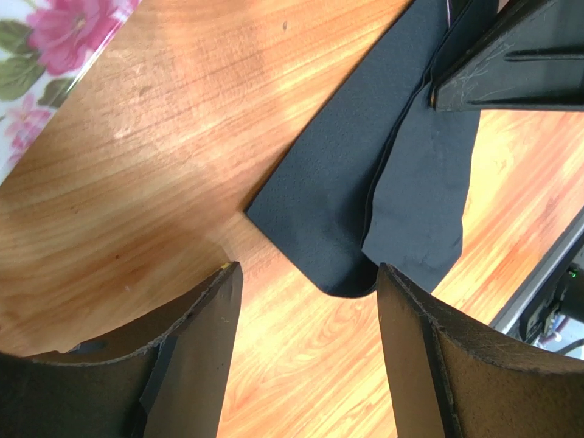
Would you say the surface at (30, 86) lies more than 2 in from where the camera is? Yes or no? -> Yes.
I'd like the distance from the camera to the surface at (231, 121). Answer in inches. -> 5.3
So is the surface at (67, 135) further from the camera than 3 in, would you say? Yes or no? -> Yes.
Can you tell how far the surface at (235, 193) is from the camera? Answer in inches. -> 5.7
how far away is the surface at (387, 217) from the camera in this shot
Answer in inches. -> 8.1
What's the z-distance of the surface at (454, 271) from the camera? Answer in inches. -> 11.2
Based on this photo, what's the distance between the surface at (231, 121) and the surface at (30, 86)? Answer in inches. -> 2.3
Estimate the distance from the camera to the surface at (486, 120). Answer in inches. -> 9.7
